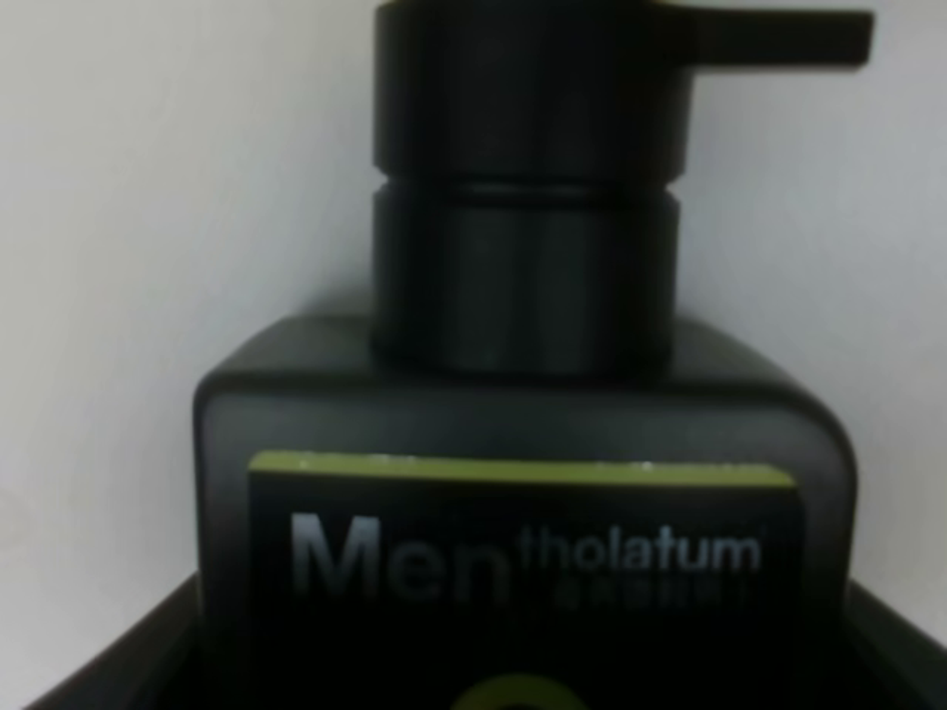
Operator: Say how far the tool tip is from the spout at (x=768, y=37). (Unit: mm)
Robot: 76 millimeters
